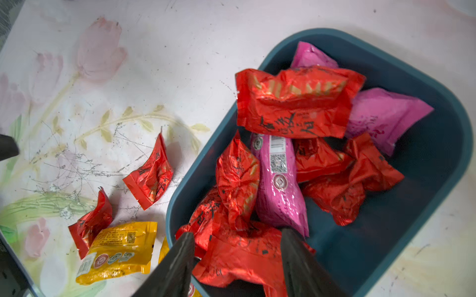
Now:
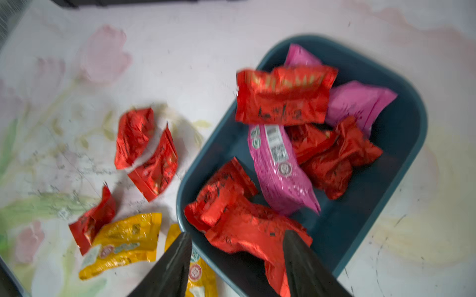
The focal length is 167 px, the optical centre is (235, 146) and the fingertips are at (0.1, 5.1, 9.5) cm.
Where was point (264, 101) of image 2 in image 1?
[267, 109]
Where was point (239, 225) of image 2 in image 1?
[228, 251]
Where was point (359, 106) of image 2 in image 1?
[381, 119]
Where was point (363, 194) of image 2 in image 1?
[378, 223]
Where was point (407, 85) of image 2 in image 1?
[449, 97]
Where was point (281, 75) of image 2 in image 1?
[288, 80]
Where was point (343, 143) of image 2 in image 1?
[355, 165]
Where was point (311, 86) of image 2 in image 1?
[327, 94]
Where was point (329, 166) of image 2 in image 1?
[338, 191]
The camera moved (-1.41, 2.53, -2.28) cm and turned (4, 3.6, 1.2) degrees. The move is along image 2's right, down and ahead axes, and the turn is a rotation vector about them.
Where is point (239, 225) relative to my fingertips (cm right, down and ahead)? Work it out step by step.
In image 1: (228, 251)
Lens distortion: small
Corrected for the turn = (228, 251) rotated by (-4, -3.6, -1.2) degrees = (219, 269)
Shift in y = 269 - 225 = 44 px
Pixels from centre = 269 - 146 = 123 px
Depth = (focal length * move down - pixels from centre * move ahead) / shift = (167 * 2.53 - 123 * (-2.28)) / 44 = (422.51 - (-280.44)) / 44 = 702.95 / 44 = 16.0 cm
Right of the camera ~ 0.4 cm
Down from the camera ~ 7.1 cm
From the fingertips = (right, down, depth) - fingertips = (0.4, 7.1, 16.0) - (0.1, 5.1, 9.5) = (0.3, 2.0, 6.5) cm
Would closing now pinch that exact spot? no
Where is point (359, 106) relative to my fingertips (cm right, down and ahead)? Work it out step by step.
In image 1: (381, 119)
Lens distortion: small
Corrected for the turn = (381, 119) rotated by (-4, -3.6, -1.2) degrees = (362, 129)
Shift in y = 129 - 106 = 23 px
Pixels from centre = 129 - 146 = -17 px
Depth = (focal length * move down - pixels from centre * move ahead) / shift = (167 * 2.53 - (-17) * (-2.28)) / 23 = (422.51 - 38.76) / 23 = 383.75 / 23 = 16.7 cm
Right of the camera ~ 12.4 cm
Down from the camera ~ -3.7 cm
From the fingertips = (right, down, depth) - fingertips = (12.4, -3.7, 16.7) - (0.1, 5.1, 9.5) = (12.3, -8.8, 7.2) cm
Would closing now pinch that exact spot? no
